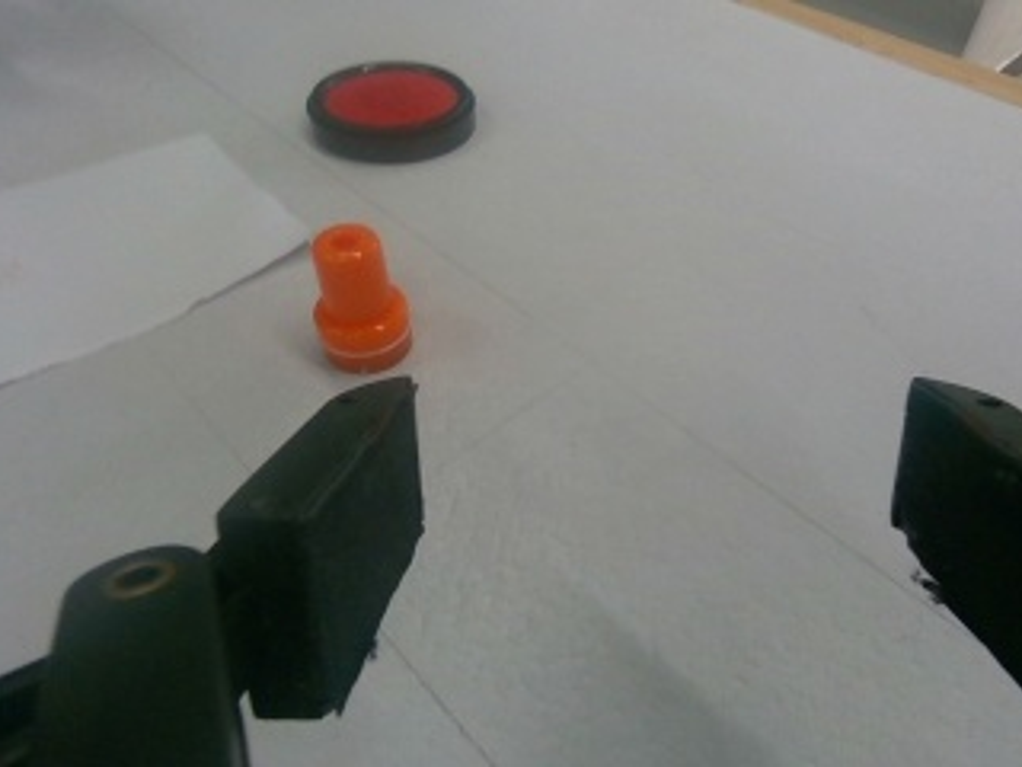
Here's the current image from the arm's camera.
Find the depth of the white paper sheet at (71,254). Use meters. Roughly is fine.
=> About 0.23 meters.
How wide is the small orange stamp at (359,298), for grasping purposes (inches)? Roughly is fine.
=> About 1 inch.
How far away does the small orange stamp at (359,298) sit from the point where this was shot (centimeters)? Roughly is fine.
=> About 19 centimeters.
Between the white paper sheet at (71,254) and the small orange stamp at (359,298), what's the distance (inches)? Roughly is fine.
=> About 5 inches.
